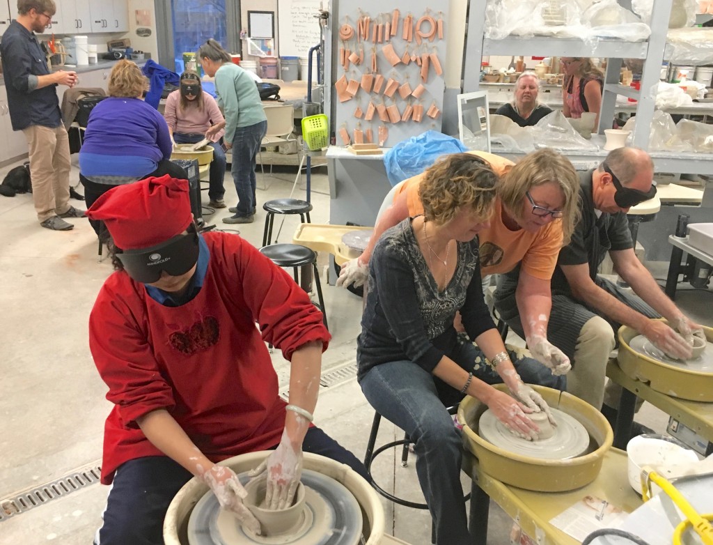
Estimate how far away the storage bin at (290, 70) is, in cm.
860.9
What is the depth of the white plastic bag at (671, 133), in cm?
360.5
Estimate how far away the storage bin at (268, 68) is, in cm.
846.1
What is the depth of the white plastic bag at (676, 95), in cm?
415.2
